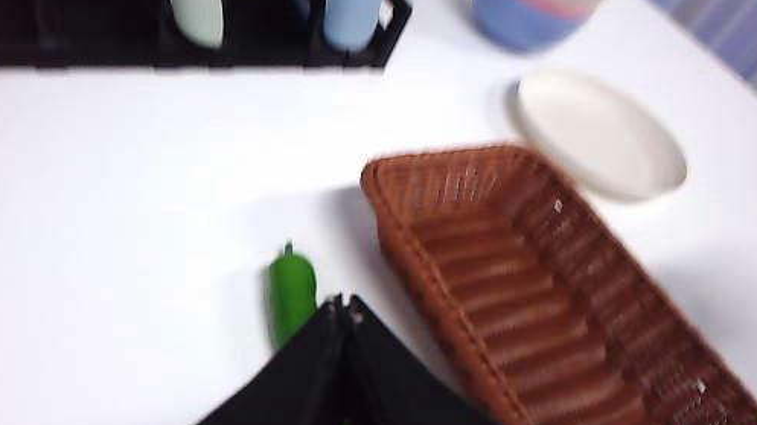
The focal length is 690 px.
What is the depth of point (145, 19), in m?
0.594
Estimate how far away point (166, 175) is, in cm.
50.5
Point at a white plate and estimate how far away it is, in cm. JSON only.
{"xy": [587, 125], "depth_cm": 76.3}
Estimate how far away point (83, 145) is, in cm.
49.7
